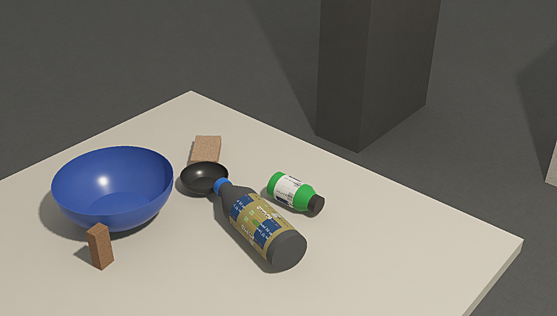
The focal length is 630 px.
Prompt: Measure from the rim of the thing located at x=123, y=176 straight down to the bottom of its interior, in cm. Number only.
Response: 6.6

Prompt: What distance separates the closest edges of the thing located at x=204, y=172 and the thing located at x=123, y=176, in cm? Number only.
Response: 3.0

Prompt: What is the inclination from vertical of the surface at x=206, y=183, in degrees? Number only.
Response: 90

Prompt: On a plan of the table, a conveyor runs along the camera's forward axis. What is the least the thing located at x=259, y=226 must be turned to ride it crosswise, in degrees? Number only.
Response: 56

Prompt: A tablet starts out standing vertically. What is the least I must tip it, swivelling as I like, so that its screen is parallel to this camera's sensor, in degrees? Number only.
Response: 33

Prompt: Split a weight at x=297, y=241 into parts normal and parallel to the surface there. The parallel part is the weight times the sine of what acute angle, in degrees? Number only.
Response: 90

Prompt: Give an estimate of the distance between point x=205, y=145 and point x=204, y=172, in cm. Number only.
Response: 7.4

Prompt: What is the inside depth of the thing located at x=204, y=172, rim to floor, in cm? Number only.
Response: 2.2

